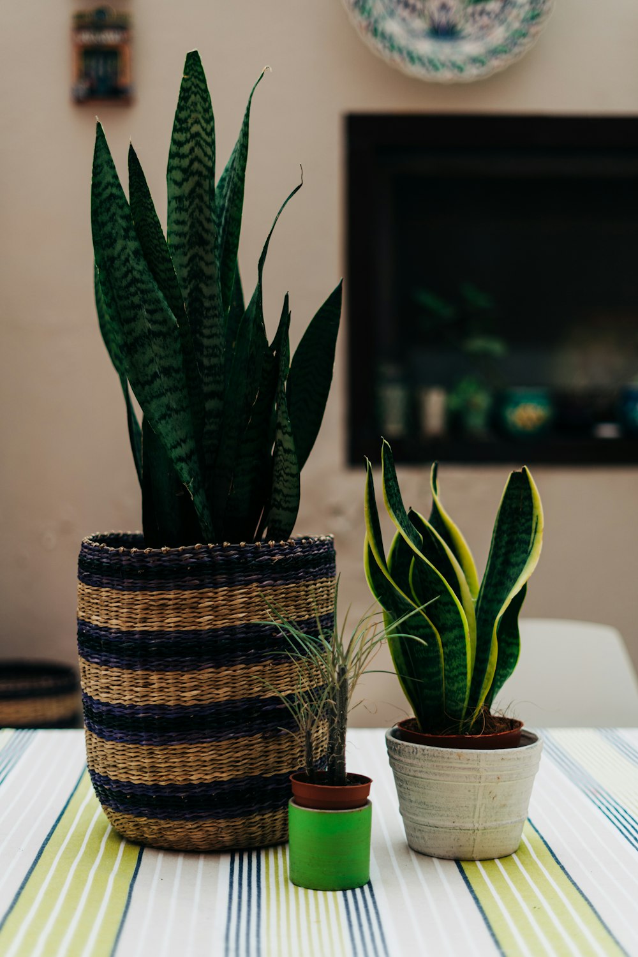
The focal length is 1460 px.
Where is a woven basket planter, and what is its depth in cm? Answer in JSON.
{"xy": [195, 685], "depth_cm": 110.6}
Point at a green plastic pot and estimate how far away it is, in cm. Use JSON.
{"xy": [329, 847], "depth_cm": 103.8}
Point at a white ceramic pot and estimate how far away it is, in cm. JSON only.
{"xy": [464, 797], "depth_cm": 109.3}
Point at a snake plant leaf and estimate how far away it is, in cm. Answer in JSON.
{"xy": [198, 237], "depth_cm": 116.8}
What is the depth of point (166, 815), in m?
1.12
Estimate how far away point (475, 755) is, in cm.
109.0
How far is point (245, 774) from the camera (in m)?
1.12
